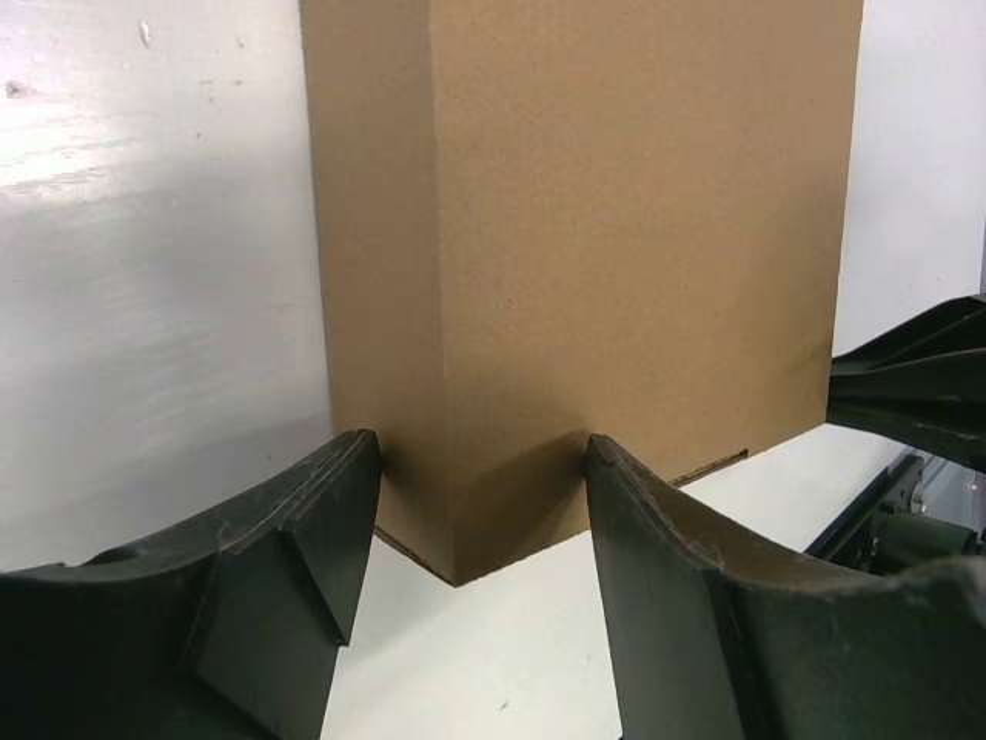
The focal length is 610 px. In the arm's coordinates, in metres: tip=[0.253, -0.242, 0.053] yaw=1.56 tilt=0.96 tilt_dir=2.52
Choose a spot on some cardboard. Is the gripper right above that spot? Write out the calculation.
Cardboard: at (583, 196)
Spot straight below the gripper: (481, 441)
Offset right in the image ≈ 0.017 m
Offset up in the image ≈ 0.059 m
Image right, in the arm's axes = (cos(yaw), sin(yaw)) = (cos(1.56), sin(1.56)) = (0.011, 1.000)
Image up, in the arm's axes = (-sin(yaw), cos(yaw)) = (-1.000, 0.011)
Move = offset right * image right + offset up * image up = 0.017 * (0.011, 1.000) + 0.059 * (-1.000, 0.011) = (-0.059, 0.018) m
Target = tip + move = (0.253, -0.242) + (-0.059, 0.018) = (0.194, -0.224) m
Distance to move = sqrt((-0.059)^2 + 0.018^2) = 0.062 m
Lined up (within 0.02 m)? 0.062 >= 0.02, so no
